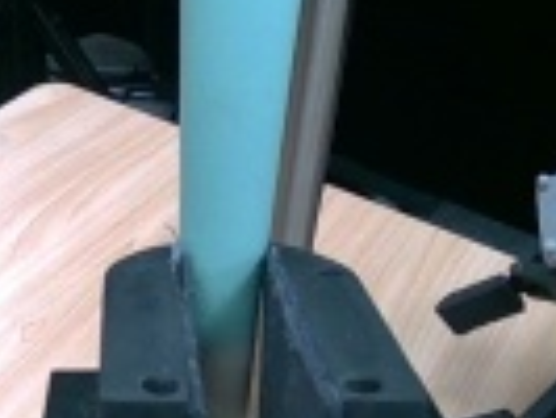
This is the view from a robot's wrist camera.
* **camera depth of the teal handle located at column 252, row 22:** 84 mm
